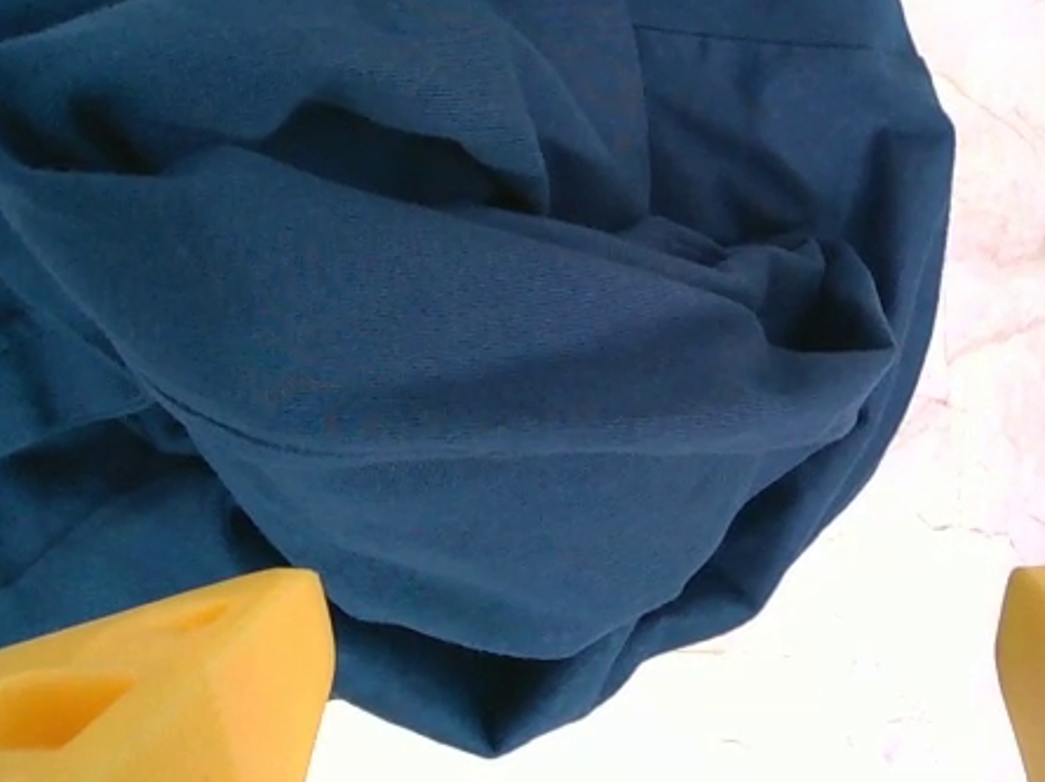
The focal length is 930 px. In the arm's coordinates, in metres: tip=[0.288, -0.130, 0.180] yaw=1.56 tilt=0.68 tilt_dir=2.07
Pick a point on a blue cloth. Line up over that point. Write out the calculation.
Blue cloth: pixel (447, 240)
Going straight down, the gripper lands at: (417, 443)
Gap right in the picture ~ 0.010 m
Gap up in the picture ~ 0.030 m
Picture right, in the arm's axes = (cos(yaw), sin(yaw)) = (cos(1.56), sin(1.56)) = (0.011, 1.000)
Picture up, in the arm's axes = (-sin(yaw), cos(yaw)) = (-1.000, 0.011)
Move = gap right * picture right + gap up * picture up = 0.010 * (0.011, 1.000) + 0.030 * (-1.000, 0.011) = (-0.030, 0.010) m
Goal = tip + move = (0.288, -0.130) + (-0.030, 0.010) = (0.258, -0.120) m
Length of the move = sqrt((-0.030)**2 + 0.010**2) = 0.032 m
Lined up before moving (within 0.02 m)? 0.032 >= 0.02, so no
